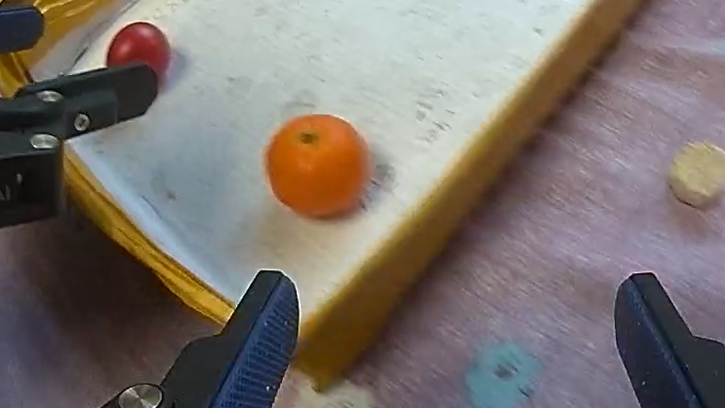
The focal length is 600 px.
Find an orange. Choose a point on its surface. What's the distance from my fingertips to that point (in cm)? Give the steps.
Where the fingertips would meet: pixel (454, 290), depth ~ 12.9 cm
Orange: pixel (319, 165), depth ~ 18.8 cm
Ahead = object depth - fingertip depth = 18.8 - 12.9 = 5.9 cm
Right of the fingertips ~ -4.2 cm
Down from the fingertips ~ -2.4 cm
Distance = sqrt(ahead**2 + right**2 + down**2) = sqrt(5.9**2 + (-4.2)**2 + (-2.4)**2) = 7.6 cm
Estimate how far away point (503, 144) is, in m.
0.19
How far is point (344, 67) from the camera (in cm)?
24.9
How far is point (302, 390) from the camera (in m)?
0.17
